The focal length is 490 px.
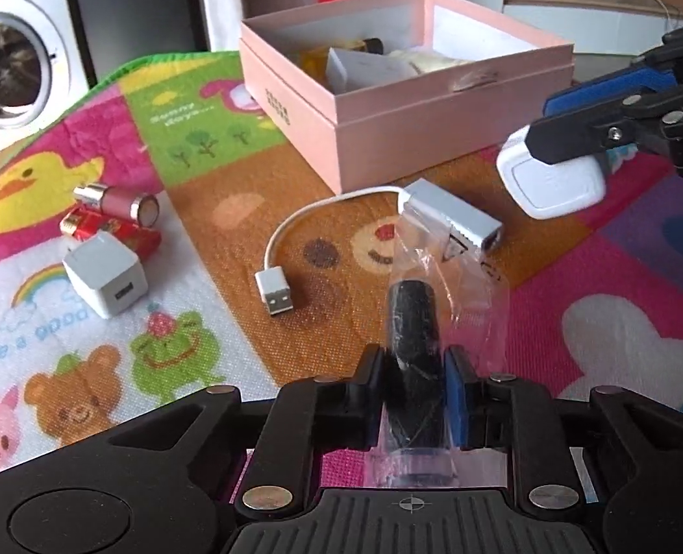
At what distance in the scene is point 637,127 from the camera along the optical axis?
0.116 m

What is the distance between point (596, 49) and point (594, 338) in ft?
6.790

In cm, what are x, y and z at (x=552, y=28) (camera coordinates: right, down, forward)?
(84.2, -101.4, 165.9)

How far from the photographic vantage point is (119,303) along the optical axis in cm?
24.2

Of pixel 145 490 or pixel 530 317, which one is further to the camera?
pixel 530 317

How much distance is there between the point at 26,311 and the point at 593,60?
2146mm

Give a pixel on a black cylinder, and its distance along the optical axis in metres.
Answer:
[412, 331], 0.137 metres

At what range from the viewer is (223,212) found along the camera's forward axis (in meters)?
0.298

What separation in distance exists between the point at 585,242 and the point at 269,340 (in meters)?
0.182

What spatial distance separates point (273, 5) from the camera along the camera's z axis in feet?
4.371

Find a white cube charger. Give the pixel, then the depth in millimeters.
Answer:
(107, 272), 238 millimeters

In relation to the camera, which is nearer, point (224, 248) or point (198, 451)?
point (198, 451)

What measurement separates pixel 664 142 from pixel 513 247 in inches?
6.10

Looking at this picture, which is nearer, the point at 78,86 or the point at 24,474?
the point at 24,474

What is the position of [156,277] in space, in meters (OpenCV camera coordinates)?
(-0.106, 0.002, 0.263)

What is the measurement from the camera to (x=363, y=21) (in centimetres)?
41.8

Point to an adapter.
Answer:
[454, 220]

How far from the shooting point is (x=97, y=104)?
43.0 cm

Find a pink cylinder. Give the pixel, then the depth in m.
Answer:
[117,204], 0.286 m

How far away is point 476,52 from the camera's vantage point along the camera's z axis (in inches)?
15.78

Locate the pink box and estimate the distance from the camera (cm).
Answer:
(409, 117), 27.6 cm

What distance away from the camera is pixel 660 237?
24.7 cm

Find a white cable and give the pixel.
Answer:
[273, 289]
